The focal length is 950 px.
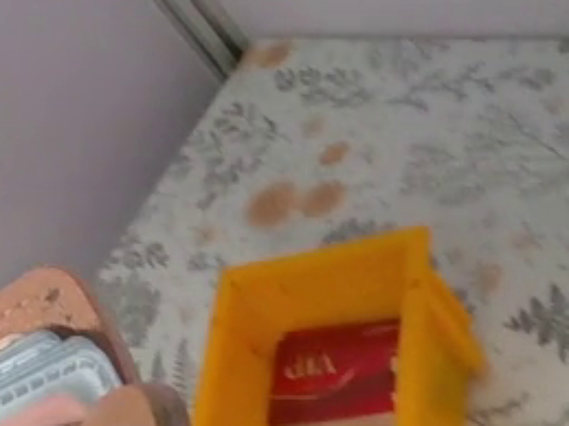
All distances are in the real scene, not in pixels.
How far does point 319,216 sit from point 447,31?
159mm

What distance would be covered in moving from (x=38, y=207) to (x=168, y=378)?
0.628 feet

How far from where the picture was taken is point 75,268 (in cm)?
74.0

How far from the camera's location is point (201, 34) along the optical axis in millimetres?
789

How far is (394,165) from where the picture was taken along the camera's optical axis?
0.62 meters

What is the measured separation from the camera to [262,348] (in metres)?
0.52

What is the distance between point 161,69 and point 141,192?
102mm

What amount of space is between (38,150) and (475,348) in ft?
1.22

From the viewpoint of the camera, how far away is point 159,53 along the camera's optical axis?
2.544 feet

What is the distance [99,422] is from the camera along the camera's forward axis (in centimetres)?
8.4

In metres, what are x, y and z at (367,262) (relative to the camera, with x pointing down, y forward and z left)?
(0.025, 0.480, -0.039)

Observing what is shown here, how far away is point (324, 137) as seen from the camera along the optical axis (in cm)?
67.1

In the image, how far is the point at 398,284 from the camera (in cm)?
48.6

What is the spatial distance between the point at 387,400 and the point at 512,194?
154 mm

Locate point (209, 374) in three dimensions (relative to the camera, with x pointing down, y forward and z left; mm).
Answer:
(83, 478, 39)

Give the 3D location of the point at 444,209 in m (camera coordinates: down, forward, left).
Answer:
(-0.001, 0.575, -0.091)

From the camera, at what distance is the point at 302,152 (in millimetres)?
673
